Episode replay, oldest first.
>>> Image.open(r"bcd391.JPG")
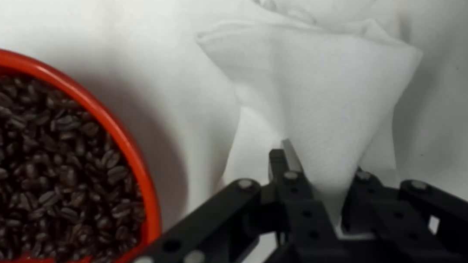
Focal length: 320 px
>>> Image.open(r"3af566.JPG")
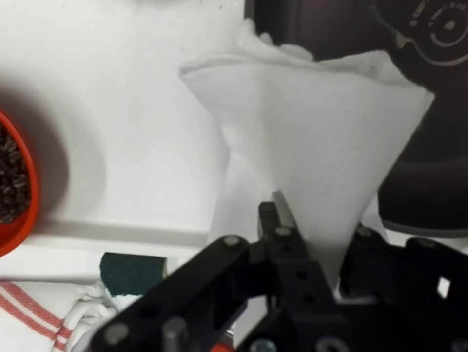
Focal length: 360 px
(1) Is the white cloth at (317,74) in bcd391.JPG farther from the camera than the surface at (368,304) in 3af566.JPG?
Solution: yes
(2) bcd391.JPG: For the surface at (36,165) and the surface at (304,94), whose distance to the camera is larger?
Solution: the surface at (36,165)
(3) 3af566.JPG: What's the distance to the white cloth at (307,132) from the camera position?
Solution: around 148 millimetres
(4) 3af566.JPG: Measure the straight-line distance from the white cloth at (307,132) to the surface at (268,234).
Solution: around 48 millimetres
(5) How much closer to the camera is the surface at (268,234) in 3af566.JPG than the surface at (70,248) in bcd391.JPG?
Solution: 86 millimetres
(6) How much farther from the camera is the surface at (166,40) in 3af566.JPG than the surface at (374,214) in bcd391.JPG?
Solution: 197 millimetres
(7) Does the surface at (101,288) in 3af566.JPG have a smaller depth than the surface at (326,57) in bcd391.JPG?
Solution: no
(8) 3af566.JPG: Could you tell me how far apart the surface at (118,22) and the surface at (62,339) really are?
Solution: around 328 millimetres
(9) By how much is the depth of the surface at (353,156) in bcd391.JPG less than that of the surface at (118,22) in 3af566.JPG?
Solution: 160 millimetres
